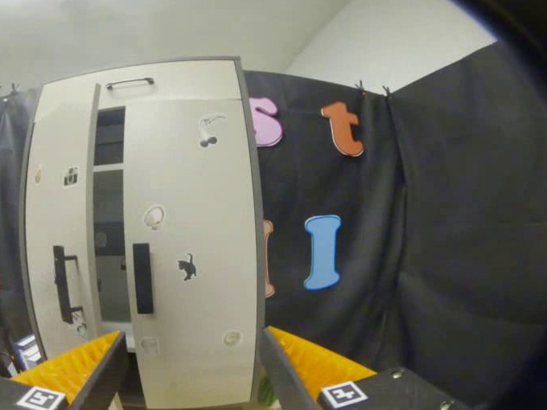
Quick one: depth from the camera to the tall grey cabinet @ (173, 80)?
approximately 0.553 m
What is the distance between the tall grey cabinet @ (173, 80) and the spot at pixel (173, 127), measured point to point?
approximately 0.203 m
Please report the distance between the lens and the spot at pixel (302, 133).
approximately 1.024 m
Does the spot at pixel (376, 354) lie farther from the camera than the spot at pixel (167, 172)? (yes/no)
yes
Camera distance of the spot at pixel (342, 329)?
approximately 1.024 m
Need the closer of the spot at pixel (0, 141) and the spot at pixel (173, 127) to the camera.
the spot at pixel (173, 127)
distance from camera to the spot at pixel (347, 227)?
approximately 1.054 m
